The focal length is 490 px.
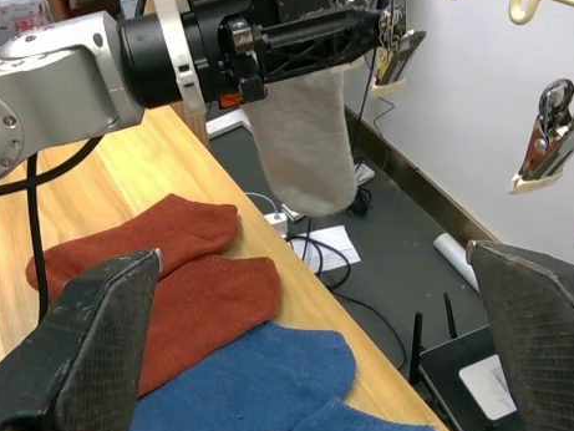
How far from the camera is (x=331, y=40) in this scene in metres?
0.253

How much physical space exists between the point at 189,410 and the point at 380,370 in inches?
5.65

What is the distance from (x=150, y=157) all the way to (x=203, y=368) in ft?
0.899

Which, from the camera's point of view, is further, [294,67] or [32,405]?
[294,67]

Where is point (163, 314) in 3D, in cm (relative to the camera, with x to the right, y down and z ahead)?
(-10.2, 8.2, 40.1)

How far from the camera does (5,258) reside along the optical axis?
0.448 metres

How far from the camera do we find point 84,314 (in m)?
0.071

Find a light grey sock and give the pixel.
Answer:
(305, 150)

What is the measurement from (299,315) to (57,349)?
0.354 metres

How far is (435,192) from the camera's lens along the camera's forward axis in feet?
4.137

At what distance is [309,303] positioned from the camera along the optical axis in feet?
1.376

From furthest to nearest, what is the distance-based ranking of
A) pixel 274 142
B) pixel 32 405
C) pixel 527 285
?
pixel 274 142 > pixel 527 285 > pixel 32 405

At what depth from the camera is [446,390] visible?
978 mm

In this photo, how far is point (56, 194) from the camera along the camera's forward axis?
50.9 cm

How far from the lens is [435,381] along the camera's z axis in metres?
0.988

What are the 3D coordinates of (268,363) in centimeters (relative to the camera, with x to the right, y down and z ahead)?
(-1.5, 11.2, 37.4)

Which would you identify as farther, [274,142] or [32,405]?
[274,142]

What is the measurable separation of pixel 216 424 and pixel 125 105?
8.83 inches
